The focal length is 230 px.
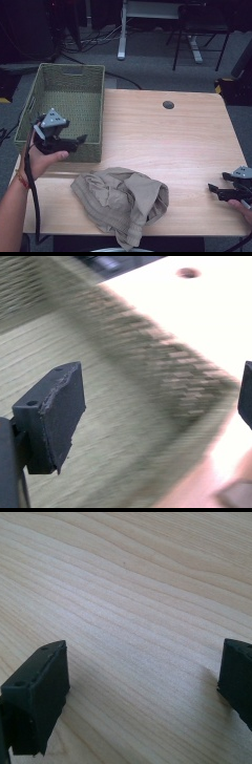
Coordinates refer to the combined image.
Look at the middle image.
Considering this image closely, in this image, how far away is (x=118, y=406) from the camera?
0.29 meters

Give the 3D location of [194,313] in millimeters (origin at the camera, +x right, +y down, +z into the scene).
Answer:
(123, -122, 395)

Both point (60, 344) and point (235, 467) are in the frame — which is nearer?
point (235, 467)

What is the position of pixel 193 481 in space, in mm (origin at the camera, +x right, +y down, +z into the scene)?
(69, 101, 226)

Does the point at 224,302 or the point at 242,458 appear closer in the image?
the point at 242,458

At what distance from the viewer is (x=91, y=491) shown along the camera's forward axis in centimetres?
23.2

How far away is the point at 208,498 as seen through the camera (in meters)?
0.22

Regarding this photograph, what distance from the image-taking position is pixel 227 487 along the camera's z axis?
0.720 feet

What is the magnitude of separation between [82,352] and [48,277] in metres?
0.14

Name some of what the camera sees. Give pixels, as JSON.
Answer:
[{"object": "blurred basket wall", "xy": [171, 361]}]

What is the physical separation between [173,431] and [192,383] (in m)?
0.06

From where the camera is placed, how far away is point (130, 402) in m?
0.29

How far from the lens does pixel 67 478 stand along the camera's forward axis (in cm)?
24.2

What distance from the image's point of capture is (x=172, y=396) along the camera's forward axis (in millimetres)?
279

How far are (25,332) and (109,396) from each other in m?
0.20

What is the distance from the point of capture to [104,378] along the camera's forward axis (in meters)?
0.32

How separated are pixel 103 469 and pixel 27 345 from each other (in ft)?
0.77

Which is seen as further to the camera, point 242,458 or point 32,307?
point 32,307
